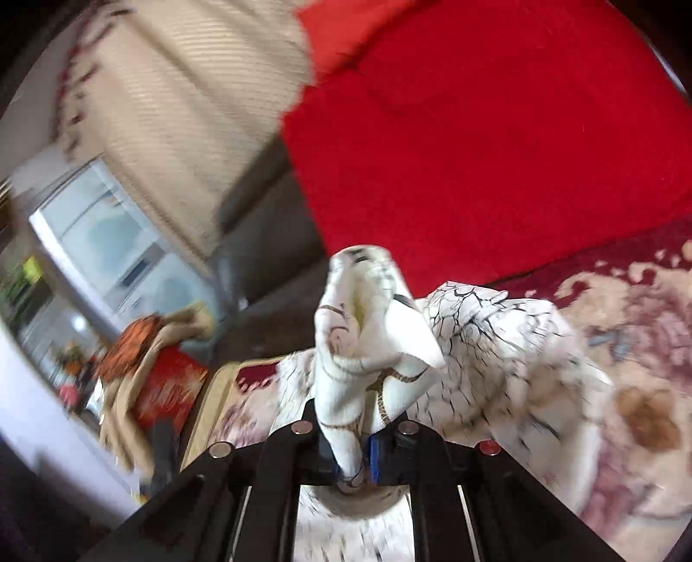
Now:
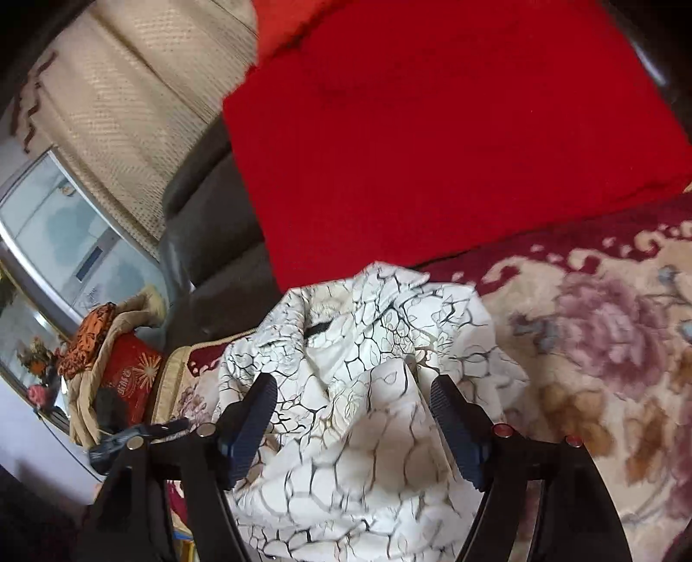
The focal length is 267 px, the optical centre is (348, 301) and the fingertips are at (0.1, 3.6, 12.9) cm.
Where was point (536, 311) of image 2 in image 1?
[608, 322]
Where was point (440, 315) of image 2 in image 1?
[525, 327]
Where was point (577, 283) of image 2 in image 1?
[640, 294]
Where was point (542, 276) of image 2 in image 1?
[609, 290]
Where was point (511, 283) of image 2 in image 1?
[583, 297]
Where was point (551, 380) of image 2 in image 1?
[628, 384]
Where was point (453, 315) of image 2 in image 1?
[539, 327]
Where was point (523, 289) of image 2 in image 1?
[595, 302]
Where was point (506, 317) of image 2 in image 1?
[582, 330]
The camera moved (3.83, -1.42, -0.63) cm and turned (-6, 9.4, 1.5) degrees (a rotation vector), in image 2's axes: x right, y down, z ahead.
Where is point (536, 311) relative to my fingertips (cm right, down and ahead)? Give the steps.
Same point in image 1: (608, 322)
Lens distortion: too large to triangulate
Estimated depth ~ 19.8 cm
Right of the camera ~ 17.0 cm
Down from the camera ~ 1.0 cm
From the fingertips = (right, down, depth) - fingertips = (17.0, 1.0, 19.8) - (0.1, 3.6, 12.9) = (16.9, -2.6, 6.9) cm
Is that point where the fingertips would close? no
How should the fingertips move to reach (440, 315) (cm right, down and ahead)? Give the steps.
Same point in image 1: (525, 327)
Lens distortion: too large to triangulate
Estimated depth ~ 20.6 cm
Right of the camera ~ 7.3 cm
Down from the camera ~ 1.2 cm
From the fingertips = (right, down, depth) - fingertips = (7.3, 1.2, 20.6) - (0.1, 3.6, 12.9) = (7.2, -2.4, 7.7) cm
Is that point where the fingertips would close? no
